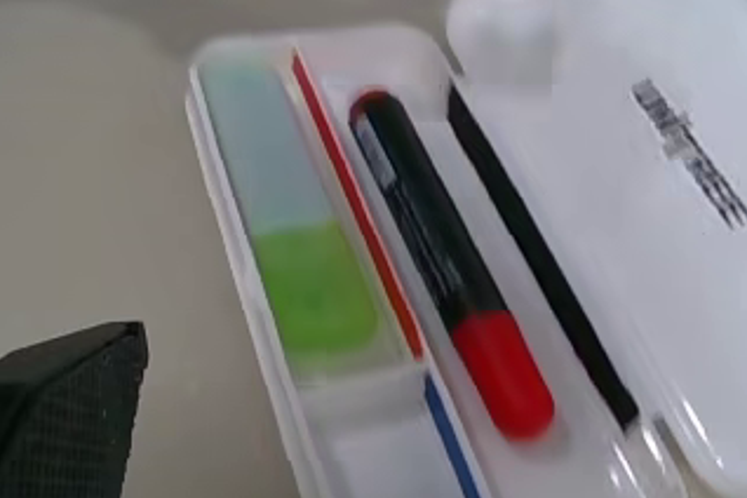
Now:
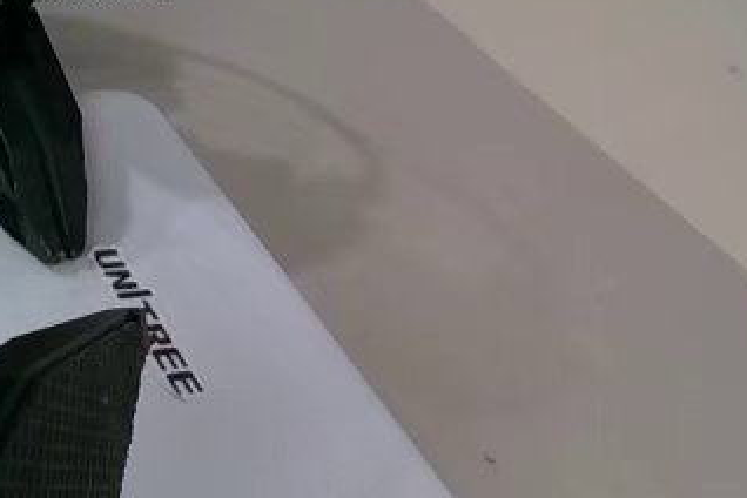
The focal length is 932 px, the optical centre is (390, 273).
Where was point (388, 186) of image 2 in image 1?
hidden
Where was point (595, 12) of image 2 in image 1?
out of view
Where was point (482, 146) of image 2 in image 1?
out of view
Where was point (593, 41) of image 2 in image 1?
out of view
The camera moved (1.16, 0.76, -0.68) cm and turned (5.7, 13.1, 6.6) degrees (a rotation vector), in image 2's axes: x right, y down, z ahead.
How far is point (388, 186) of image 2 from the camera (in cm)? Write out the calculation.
Same point in image 1: hidden, so can't triangulate
Estimated depth ≈ 33.6 cm
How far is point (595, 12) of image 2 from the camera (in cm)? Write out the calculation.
Same point in image 1: out of view, so can't triangulate
Estimated depth ≈ 47.6 cm
